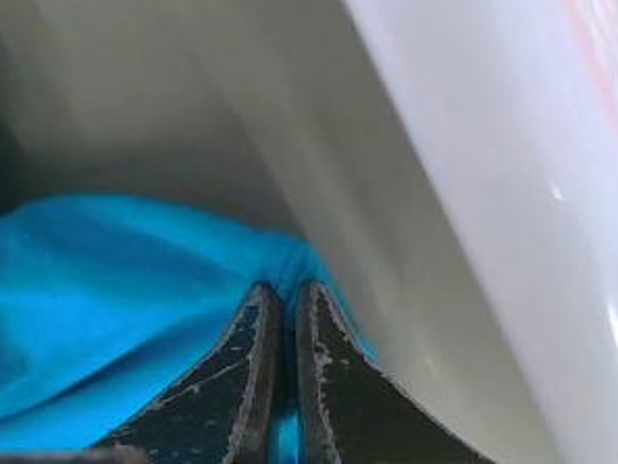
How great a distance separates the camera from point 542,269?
163mm

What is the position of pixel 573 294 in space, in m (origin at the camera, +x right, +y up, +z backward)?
(0.053, -0.012, -0.163)

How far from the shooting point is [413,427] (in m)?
0.08

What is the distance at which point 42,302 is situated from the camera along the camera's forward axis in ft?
0.51

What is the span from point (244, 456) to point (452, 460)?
1.9 centimetres

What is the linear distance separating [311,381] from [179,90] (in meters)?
0.08

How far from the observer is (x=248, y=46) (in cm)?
15.8

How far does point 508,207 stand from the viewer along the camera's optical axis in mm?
159

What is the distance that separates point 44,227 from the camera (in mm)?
160

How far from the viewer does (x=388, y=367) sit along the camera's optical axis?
0.595 ft

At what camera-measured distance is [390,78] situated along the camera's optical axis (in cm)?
15.6

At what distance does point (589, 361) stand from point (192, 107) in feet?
0.32

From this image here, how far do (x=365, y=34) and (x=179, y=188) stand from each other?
0.162 ft

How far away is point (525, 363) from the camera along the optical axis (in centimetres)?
17.8

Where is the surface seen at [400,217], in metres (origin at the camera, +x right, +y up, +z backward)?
(0.019, 0.003, -0.169)

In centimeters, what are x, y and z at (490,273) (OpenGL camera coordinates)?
(3.7, -0.8, -17.0)

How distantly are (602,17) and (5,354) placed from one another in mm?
130
